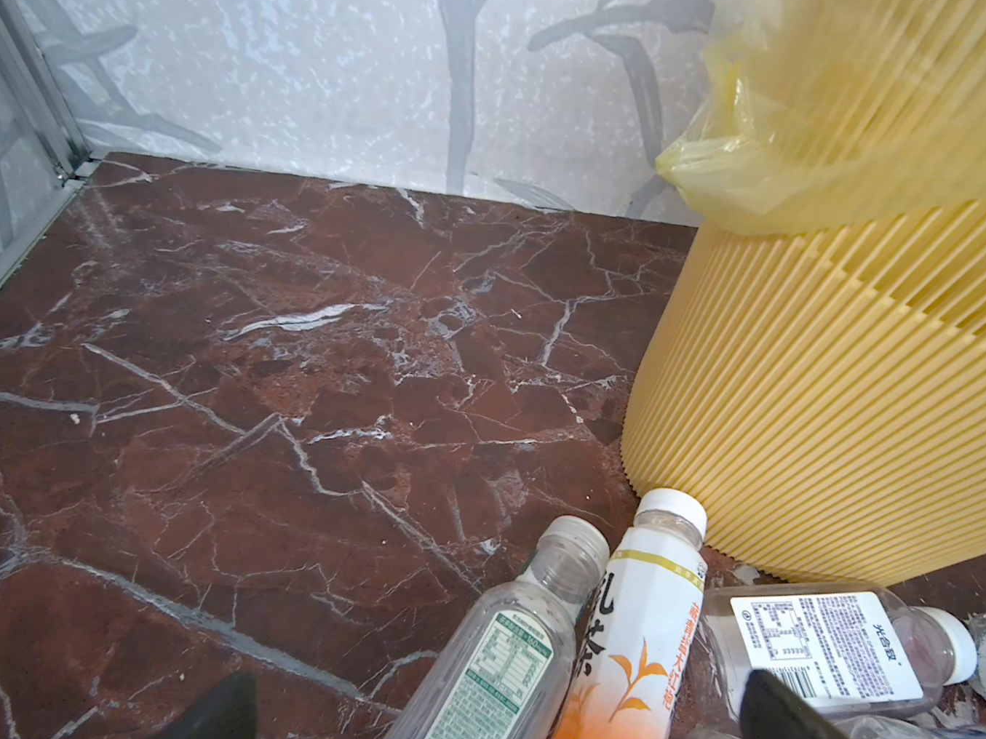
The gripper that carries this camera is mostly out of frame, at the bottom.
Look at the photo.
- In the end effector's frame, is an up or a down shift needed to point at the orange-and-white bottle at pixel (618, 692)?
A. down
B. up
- A
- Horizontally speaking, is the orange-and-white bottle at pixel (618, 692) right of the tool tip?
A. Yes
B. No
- A
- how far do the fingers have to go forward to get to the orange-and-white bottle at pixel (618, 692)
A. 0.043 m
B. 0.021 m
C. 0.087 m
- C
